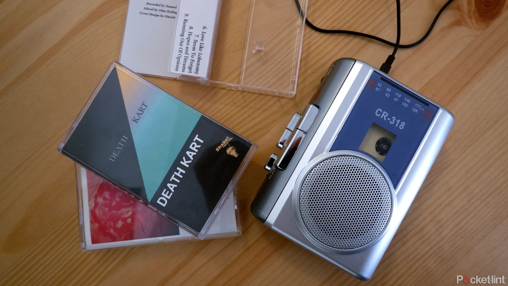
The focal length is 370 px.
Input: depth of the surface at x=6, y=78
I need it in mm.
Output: 275 mm.
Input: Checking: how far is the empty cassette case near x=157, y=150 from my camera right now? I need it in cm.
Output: 23.7 cm.
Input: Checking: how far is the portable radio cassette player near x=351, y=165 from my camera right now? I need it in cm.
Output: 22.2 cm.
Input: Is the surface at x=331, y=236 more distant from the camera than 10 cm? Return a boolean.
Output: True
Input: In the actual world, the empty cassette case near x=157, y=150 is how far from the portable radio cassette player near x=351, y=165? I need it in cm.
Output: 12.2 cm.
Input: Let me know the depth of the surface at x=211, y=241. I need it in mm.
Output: 262 mm.
